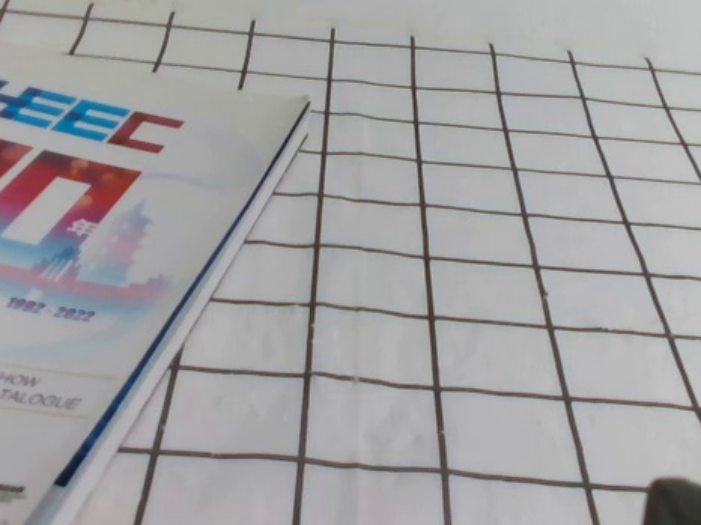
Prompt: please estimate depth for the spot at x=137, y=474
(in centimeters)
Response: Roughly 28.1 centimeters.

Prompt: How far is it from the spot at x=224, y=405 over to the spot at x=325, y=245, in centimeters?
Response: Looks like 9.9 centimeters.

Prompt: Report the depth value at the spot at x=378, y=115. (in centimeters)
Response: The depth is 47.7 centimeters.

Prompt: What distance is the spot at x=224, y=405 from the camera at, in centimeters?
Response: 30.7 centimeters.

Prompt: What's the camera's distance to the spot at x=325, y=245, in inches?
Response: Roughly 15.1 inches from the viewpoint.

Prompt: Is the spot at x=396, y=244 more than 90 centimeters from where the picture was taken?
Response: no

